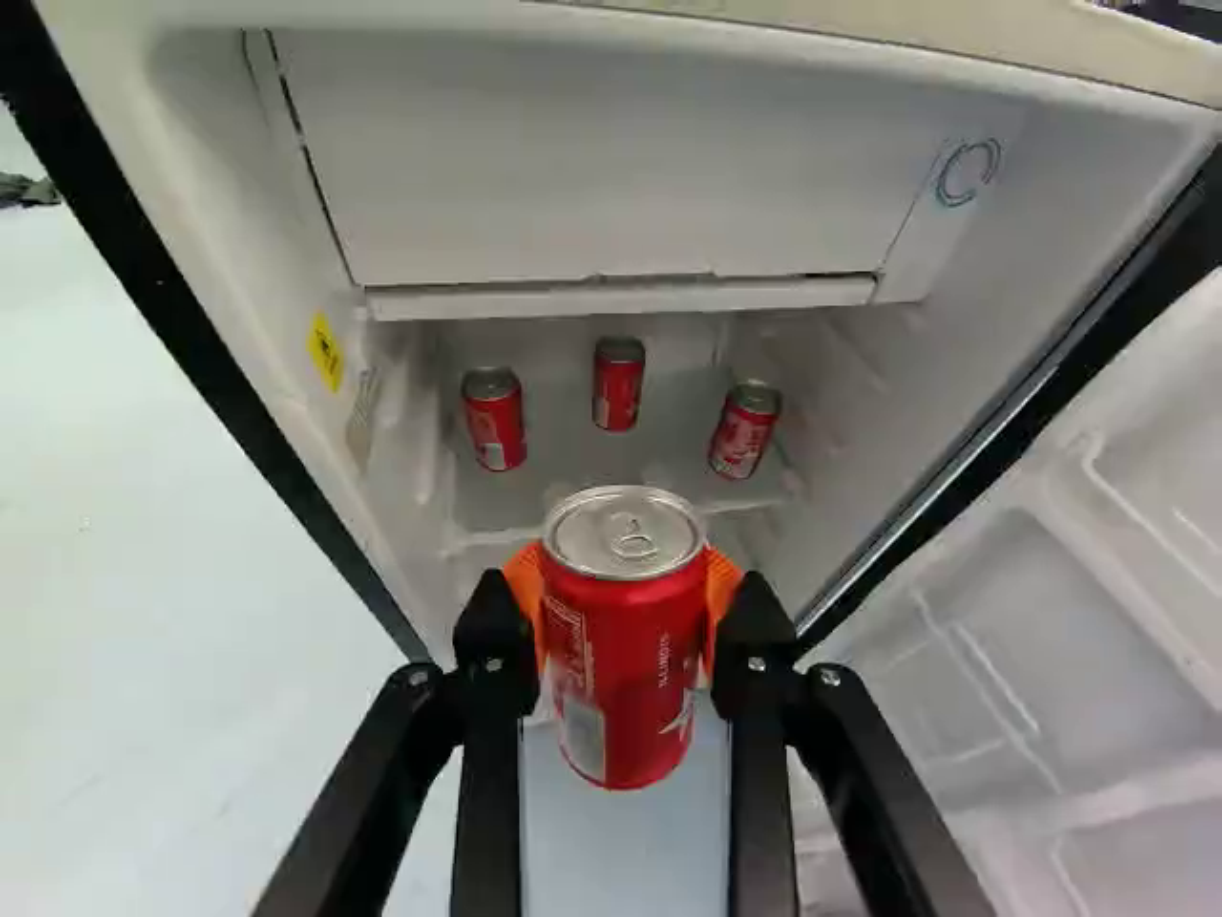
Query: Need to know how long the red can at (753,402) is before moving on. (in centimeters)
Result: About 10.9 cm.
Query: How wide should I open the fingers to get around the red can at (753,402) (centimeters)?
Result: About 5.2 cm.
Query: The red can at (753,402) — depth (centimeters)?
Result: About 45.6 cm.
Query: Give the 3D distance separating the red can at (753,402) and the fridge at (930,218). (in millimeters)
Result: About 202 mm.
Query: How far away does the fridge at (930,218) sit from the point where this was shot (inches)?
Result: About 11.4 in.
